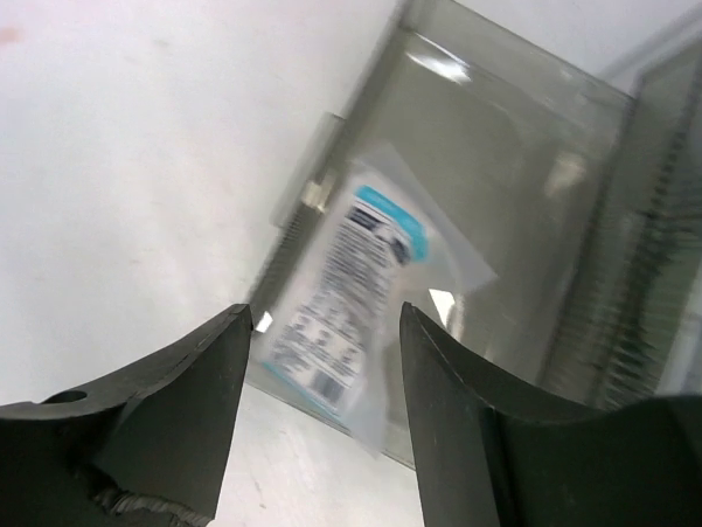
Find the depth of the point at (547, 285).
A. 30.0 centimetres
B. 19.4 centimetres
A.
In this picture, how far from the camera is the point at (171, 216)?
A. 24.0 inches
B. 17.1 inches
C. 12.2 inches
C.
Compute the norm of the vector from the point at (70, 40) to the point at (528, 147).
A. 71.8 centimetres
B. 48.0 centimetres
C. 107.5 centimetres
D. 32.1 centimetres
D.
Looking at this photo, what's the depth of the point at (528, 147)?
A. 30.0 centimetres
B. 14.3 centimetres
A.
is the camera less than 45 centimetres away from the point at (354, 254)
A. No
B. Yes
B.
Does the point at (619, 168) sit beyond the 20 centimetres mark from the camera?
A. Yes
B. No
A.
